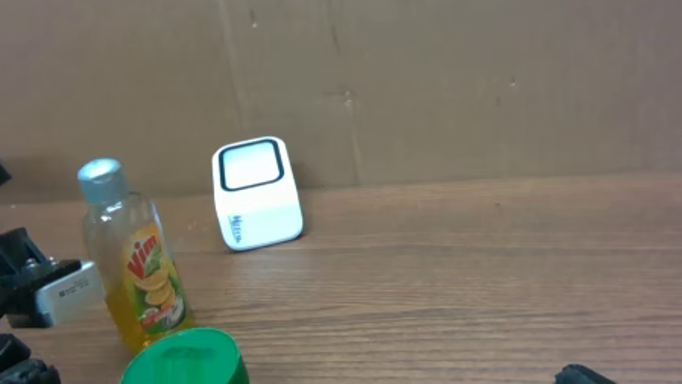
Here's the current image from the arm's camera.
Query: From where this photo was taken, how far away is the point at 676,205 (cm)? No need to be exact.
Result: 49
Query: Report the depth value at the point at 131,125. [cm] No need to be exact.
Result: 71
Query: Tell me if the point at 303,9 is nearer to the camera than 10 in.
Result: No
